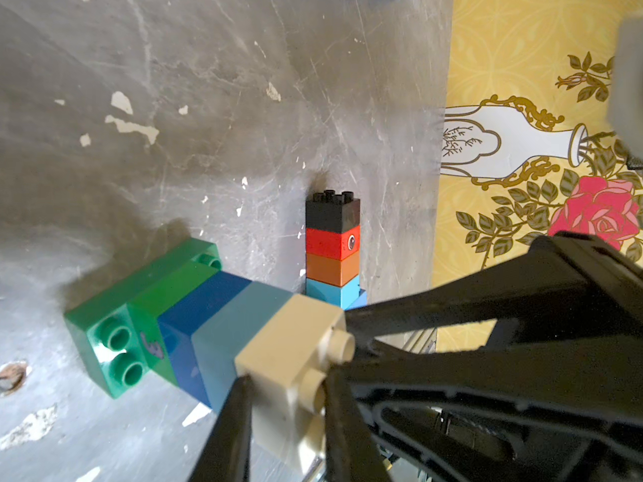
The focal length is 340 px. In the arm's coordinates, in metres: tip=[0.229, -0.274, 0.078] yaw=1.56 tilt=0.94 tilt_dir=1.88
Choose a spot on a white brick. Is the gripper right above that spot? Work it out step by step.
White brick: at (281, 343)
Where the gripper would land: (280, 393)
Offset right in the image ~ 0.006 m
Offset up in the image ~ 0.010 m
Image right, in the arm's axes = (cos(yaw), sin(yaw)) = (cos(1.56), sin(1.56)) = (0.011, 1.000)
Image up, in the arm's axes = (-sin(yaw), cos(yaw)) = (-1.000, 0.011)
Move = offset right * image right + offset up * image up = 0.006 * (0.011, 1.000) + 0.010 * (-1.000, 0.011) = (-0.010, 0.006) m
Target = tip + move = (0.229, -0.274) + (-0.010, 0.006) = (0.219, -0.268) m
Length of the move = sqrt((-0.010)**2 + 0.006**2) = 0.012 m
Lined up (within 0.02 m)? 0.012 < 0.02, so yes
